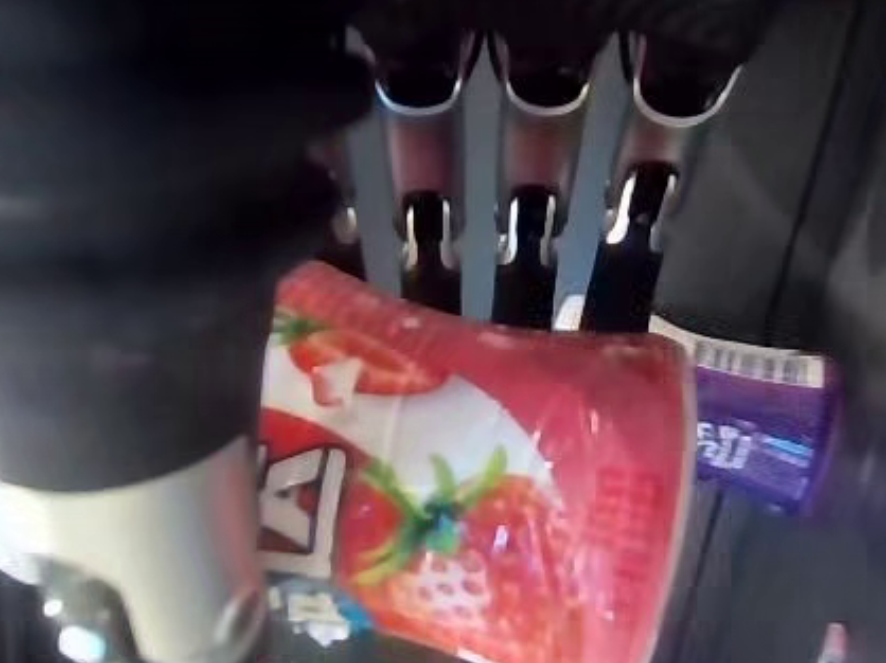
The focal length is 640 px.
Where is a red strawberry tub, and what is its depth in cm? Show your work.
Pixel: (475, 486)
Opposite edges: (430, 644), (499, 329)
Apparent span = √((499 − 430)² + (644 − 329)²) = 322 px
Actual span ≈ 4.5 cm
Depth = focal length × actual span ÷ apparent span = 640 × 4.5 ÷ 322 = 8.9 cm
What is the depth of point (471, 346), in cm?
9.3
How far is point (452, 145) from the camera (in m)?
0.127
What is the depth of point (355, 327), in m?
0.095
